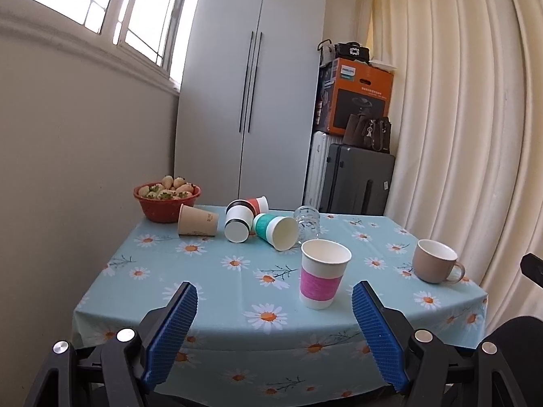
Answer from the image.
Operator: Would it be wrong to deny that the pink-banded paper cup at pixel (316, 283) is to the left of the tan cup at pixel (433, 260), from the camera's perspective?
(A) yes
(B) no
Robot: A
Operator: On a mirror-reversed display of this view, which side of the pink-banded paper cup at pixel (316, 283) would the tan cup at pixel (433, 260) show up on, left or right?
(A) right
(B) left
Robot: B
